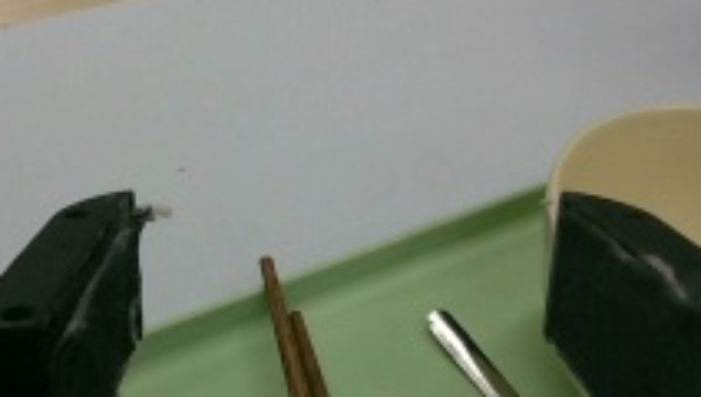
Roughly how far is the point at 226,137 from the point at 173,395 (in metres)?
0.135

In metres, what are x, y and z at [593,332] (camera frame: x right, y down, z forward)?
(0.030, 0.017, 0.092)

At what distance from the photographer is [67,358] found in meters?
0.070

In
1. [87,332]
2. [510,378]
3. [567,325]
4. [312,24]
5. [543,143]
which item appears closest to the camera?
[87,332]

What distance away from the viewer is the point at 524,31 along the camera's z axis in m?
0.413

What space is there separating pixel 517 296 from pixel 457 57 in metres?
0.169

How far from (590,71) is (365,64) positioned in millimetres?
118

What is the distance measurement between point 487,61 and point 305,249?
172mm

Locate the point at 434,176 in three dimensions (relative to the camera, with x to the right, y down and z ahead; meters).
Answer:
(0.035, -0.009, 0.310)

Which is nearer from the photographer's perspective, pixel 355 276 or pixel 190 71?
pixel 355 276

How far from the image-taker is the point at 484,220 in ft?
0.908

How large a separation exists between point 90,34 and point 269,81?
0.353 feet

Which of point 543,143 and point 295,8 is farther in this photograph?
point 295,8

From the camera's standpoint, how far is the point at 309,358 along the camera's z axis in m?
0.226

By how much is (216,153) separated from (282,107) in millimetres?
46

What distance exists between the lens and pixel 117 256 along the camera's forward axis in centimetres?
8.7

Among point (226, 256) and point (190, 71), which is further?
point (190, 71)

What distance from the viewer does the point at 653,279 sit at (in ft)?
0.266

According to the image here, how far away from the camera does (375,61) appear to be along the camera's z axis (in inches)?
14.84

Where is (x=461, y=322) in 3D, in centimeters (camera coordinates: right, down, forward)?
(3.7, 4.2, 24.7)

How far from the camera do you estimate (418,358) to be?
23.3 centimetres

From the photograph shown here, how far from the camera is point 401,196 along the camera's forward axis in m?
0.298

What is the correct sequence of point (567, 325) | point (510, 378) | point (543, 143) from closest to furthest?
point (567, 325) → point (510, 378) → point (543, 143)
